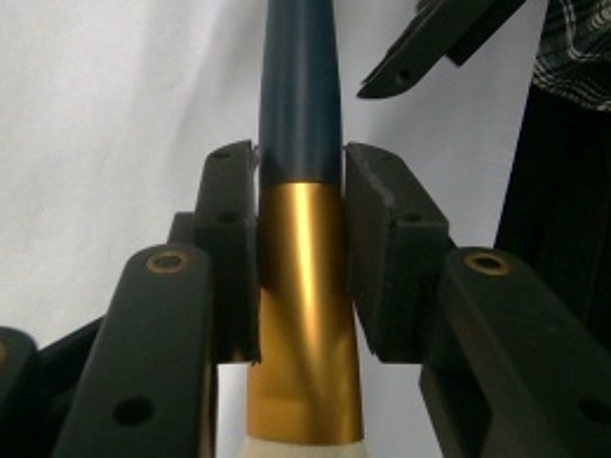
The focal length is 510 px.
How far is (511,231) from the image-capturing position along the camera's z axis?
0.231 m

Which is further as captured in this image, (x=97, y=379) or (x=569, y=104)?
(x=569, y=104)

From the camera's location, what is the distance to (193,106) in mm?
175

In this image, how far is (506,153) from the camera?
199 millimetres

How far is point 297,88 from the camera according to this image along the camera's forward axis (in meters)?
0.114

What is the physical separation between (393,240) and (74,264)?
11.5 centimetres

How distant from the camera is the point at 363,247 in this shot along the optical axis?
3.91 inches

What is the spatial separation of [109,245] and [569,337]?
0.136m

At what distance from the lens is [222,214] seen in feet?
0.290

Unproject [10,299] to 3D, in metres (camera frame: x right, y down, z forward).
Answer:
(-0.092, 0.022, 0.152)

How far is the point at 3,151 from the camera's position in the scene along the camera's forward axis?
0.160 m

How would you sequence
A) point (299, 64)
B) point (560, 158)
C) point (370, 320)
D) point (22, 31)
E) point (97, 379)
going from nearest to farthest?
1. point (97, 379)
2. point (370, 320)
3. point (299, 64)
4. point (22, 31)
5. point (560, 158)

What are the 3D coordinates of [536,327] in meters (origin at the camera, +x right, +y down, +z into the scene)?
(0.030, 0.013, 0.069)

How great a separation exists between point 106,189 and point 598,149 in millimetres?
210

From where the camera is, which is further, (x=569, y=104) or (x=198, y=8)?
(x=569, y=104)

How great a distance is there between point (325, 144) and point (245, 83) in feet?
0.264

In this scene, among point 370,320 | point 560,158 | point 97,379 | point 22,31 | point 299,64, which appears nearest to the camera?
point 97,379

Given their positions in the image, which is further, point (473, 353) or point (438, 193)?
point (438, 193)

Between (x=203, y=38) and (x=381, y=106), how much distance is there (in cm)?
6.9

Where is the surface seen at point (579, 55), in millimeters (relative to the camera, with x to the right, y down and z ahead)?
(140, -90, 272)

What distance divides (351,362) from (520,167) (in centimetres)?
17.1

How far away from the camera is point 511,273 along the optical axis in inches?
3.17

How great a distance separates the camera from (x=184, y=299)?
71mm
